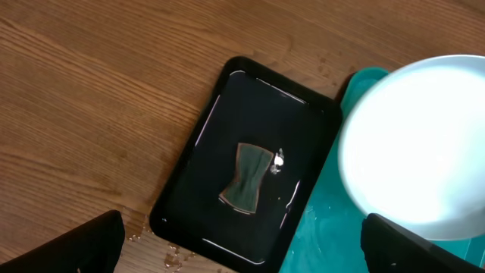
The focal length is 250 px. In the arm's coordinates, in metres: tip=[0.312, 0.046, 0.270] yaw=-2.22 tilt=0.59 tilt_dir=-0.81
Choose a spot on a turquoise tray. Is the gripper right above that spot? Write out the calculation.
Turquoise tray: at (323, 251)
Where the gripper would land: (223, 181)
Error right in the picture: about 0.152 m
Error up in the picture: about -0.103 m
Picture right, in the arm's axes = (cos(yaw), sin(yaw)) = (cos(-2.22), sin(-2.22)) = (-0.605, -0.797)
Picture up, in the arm's axes = (-sin(yaw), cos(yaw)) = (0.797, -0.605)
Move = error right * picture right + error up * picture up = 0.152 * (-0.605, -0.797) + (-0.103) * (0.797, -0.605) = (-0.174, -0.059) m
Target = tip + move = (0.312, 0.046) + (-0.174, -0.059) = (0.138, -0.013) m
Distance to move = sqrt((-0.174)^2 + (-0.059)^2) = 0.184 m
Lined up (within 0.02 m)? 0.184 >= 0.02, so no
